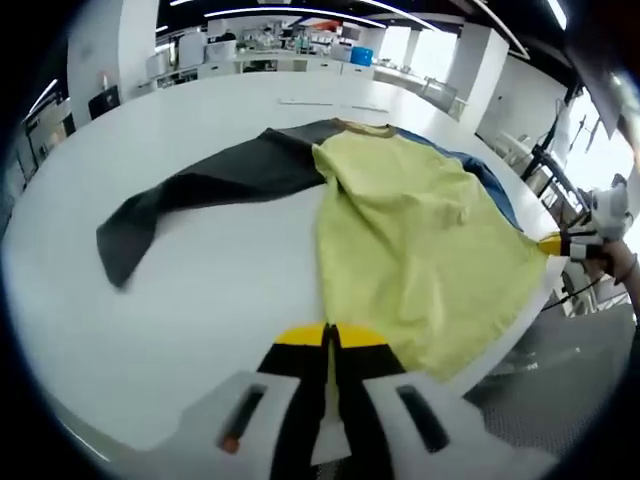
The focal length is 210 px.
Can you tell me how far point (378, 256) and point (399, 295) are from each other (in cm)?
4.1

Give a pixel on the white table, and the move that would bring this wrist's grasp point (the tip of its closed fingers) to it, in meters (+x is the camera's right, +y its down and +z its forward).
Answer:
(200,300), offset (-0.096, 0.001, 0.011)

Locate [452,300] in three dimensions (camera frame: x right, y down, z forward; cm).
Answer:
(11.7, 6.2, 16.7)

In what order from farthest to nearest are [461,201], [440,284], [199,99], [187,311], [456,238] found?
[199,99]
[461,201]
[456,238]
[440,284]
[187,311]

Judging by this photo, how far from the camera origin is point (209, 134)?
293 mm

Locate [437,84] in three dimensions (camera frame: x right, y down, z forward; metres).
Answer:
(1.494, -2.055, 2.056)

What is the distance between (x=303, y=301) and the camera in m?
0.152

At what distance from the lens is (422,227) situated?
0.207 m

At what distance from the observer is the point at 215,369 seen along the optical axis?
0.106 m

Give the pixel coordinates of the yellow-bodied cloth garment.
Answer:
(420, 235)

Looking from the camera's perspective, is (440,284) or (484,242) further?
(484,242)

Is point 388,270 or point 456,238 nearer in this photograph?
point 388,270

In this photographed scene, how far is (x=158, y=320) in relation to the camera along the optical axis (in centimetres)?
11.5

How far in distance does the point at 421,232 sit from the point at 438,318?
0.302ft

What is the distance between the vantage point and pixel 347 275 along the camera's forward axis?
6.68 inches

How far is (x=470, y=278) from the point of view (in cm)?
18.6

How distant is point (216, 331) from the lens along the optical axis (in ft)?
0.407

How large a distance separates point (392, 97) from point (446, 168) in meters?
0.574

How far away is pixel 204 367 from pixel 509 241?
1.305 feet
